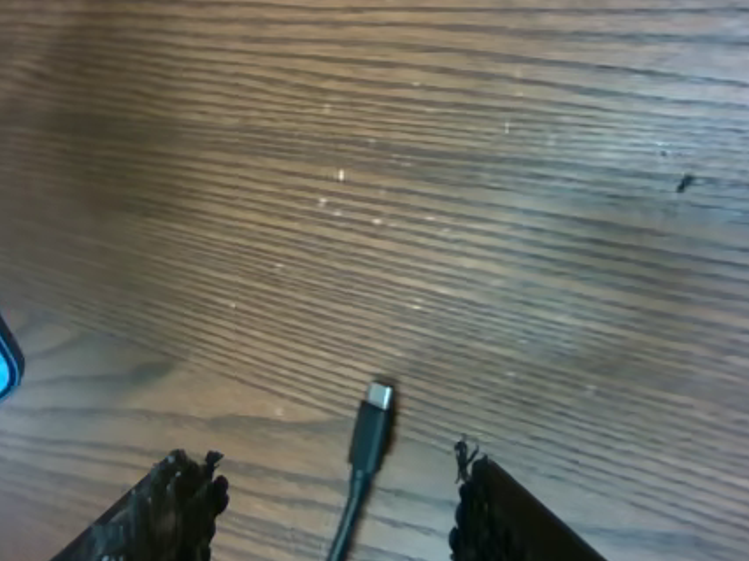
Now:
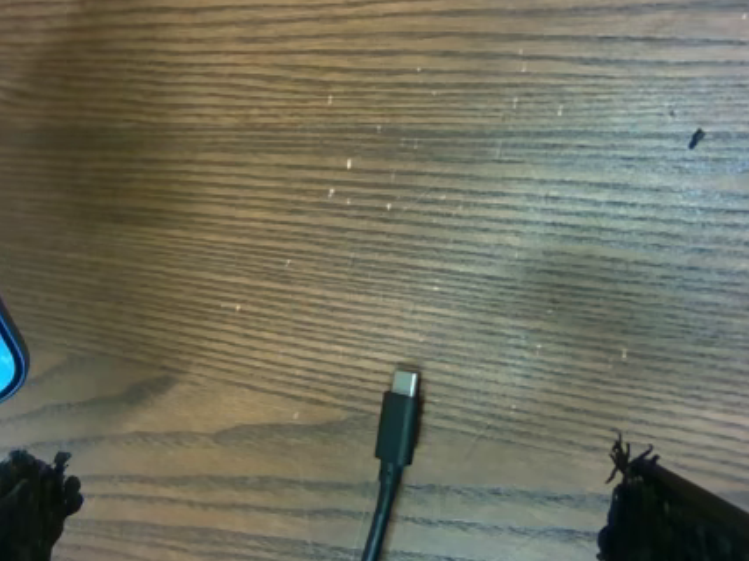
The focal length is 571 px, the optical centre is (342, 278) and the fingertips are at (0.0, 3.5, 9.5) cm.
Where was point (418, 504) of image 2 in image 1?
[386, 505]
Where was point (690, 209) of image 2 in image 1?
[670, 255]
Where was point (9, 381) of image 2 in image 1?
[4, 385]
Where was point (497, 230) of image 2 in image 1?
[479, 256]
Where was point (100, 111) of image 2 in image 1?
[112, 100]
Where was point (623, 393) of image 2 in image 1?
[585, 429]
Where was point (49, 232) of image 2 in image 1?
[65, 214]
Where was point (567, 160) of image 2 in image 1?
[553, 192]
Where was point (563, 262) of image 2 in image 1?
[540, 294]
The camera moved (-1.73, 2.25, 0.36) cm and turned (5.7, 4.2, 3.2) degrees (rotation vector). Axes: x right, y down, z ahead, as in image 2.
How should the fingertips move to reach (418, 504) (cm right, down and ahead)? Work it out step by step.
Match in image 1: (386, 505)
Lens distortion: small
Without the rotation = (386, 505) rotated by (-5.7, -4.2, -3.2) degrees = (360, 571)
Parallax in y = 571 - 504 = 67 px
Pixels from centre = 571 - 278 = 293 px
Depth = (focal length * move down - pixels from centre * move ahead) / parallax = (571 * 2.25 - 293 * 0.36) / 67 = (1284.75 - 105.48) / 67 = 1179.27 / 67 = 17.6 cm
Right of the camera = (x - centre x) * depth / focal length = (418 - 342) * 17.6 / 571 = 2.3 cm
Down from the camera = (y - centre y) * depth / focal length = (504 - 278) * 17.6 / 571 = 7.0 cm
From the fingertips = (right, down, depth) - fingertips = (2.3, 7.0, 17.6) - (0.0, 3.5, 9.5) = (2.3, 3.5, 8.1) cm
Is that point where the fingertips would close? no
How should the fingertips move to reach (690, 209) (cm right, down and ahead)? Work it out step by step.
Match in image 1: (670, 255)
Lens distortion: small
Without the rotation = (670, 255) rotated by (-5.7, -4.2, -3.2) degrees = (616, 295)
Parallax in y = 295 - 209 = 86 px
Pixels from centre = 295 - 278 = 17 px
Depth = (focal length * move down - pixels from centre * move ahead) / parallax = (571 * 2.25 - 17 * 0.36) / 86 = (1284.75 - 6.12) / 86 = 1278.63 / 86 = 14.9 cm
Right of the camera = (x - centre x) * depth / focal length = (690 - 342) * 14.9 / 571 = 9.1 cm
Down from the camera = (y - centre y) * depth / focal length = (209 - 278) * 14.9 / 571 = -1.8 cm
From the fingertips = (right, down, depth) - fingertips = (9.1, -1.8, 14.9) - (0.0, 3.5, 9.5) = (9.1, -5.3, 5.4) cm
Is that point where the fingertips would close? no
